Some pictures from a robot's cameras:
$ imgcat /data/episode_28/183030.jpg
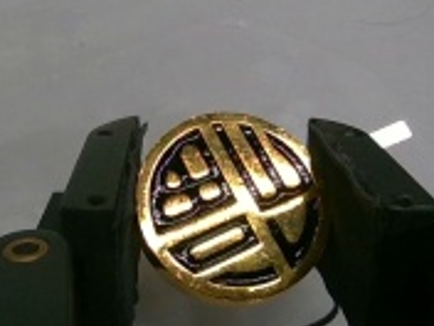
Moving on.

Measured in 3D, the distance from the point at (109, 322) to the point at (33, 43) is 3in.
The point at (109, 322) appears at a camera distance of 3in.
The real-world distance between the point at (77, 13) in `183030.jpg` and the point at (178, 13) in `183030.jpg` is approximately 1in.
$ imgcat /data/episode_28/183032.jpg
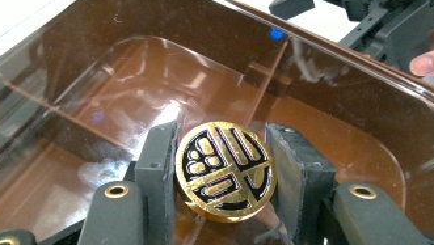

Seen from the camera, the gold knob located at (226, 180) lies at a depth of 4in.
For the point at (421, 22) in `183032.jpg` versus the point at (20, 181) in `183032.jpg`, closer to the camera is the point at (20, 181) in `183032.jpg`.
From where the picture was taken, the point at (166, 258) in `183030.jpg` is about 3in away.
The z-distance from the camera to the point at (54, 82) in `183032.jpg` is 7in.
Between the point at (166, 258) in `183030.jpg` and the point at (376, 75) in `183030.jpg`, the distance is 4in.
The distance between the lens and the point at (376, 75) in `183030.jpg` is 6in.
